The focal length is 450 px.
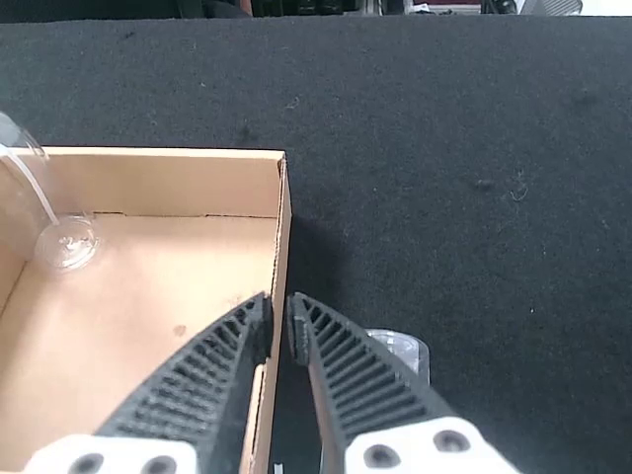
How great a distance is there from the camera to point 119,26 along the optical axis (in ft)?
1.275

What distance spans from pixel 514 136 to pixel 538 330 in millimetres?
130

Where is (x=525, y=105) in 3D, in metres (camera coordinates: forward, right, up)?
(0.304, 0.145, 0.086)

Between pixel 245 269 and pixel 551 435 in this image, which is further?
pixel 245 269

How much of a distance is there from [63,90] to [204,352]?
324 millimetres

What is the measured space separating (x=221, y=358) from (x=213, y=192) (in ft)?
0.558

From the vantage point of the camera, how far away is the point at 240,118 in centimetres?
31.8

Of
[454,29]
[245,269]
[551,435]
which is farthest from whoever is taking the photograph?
[454,29]

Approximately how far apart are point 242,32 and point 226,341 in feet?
1.054

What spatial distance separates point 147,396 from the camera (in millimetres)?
94

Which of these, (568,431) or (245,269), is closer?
(568,431)

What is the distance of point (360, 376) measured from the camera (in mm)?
100

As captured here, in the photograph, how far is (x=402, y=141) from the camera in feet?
0.968

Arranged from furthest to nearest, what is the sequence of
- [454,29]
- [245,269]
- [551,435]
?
[454,29], [245,269], [551,435]

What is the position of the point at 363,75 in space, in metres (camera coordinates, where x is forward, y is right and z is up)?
(0.330, 0.039, 0.116)

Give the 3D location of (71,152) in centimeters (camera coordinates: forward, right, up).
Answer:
(24.5, -13.0, 4.4)

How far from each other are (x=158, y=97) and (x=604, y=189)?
0.306 metres

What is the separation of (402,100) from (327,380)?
25.6 cm

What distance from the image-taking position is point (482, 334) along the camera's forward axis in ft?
0.744

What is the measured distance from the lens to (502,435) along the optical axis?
0.202 metres

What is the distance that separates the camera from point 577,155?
0.280 meters

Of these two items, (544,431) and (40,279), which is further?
(40,279)

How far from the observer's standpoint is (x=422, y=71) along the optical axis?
328mm
